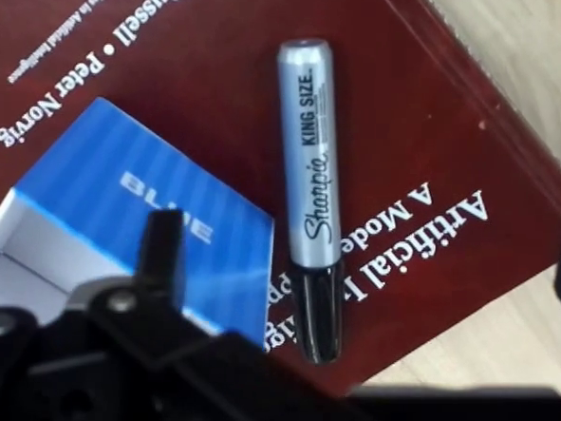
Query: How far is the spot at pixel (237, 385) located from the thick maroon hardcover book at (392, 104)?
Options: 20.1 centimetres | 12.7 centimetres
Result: 20.1 centimetres
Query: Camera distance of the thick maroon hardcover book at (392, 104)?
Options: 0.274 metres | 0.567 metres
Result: 0.274 metres
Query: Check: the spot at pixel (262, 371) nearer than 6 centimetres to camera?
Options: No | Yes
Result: No
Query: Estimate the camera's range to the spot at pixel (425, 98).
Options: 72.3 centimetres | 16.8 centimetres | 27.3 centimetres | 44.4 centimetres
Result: 27.3 centimetres
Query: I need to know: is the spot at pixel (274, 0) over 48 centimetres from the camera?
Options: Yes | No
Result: No
